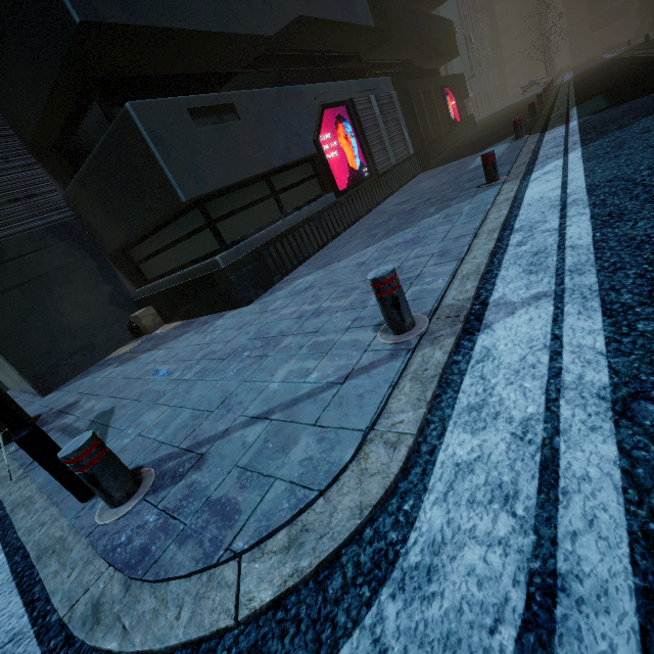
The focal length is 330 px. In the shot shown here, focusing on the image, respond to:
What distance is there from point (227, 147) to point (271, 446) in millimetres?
5861

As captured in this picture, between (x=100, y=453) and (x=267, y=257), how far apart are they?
4.85m

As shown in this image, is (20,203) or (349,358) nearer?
(349,358)

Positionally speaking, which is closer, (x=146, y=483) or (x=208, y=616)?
(x=208, y=616)

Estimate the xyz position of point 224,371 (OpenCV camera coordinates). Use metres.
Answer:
(-1.18, 0.51, 3.75)

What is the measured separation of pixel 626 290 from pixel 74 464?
12.4ft

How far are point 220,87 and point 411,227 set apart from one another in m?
5.90

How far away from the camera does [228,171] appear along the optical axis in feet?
19.9

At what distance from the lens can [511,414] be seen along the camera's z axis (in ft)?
5.51

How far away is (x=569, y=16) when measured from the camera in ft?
200

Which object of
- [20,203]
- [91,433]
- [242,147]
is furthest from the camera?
[20,203]

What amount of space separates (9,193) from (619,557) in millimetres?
9982

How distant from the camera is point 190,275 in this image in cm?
652

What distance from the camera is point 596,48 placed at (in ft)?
201

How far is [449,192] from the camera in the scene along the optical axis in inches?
282

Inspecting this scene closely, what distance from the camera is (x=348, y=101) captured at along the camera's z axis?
9242mm

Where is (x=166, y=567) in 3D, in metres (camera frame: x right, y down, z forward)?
(-0.84, 1.26, 1.71)

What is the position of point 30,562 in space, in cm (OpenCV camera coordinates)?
(-214, 170, 236)

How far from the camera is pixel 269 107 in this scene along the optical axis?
701 centimetres

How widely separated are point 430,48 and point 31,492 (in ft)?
78.0

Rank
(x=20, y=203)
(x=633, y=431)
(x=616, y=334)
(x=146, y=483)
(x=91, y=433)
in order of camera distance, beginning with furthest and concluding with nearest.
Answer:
(x=20, y=203), (x=146, y=483), (x=91, y=433), (x=616, y=334), (x=633, y=431)

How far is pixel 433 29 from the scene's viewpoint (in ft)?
58.4

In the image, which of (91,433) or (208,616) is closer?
(208,616)
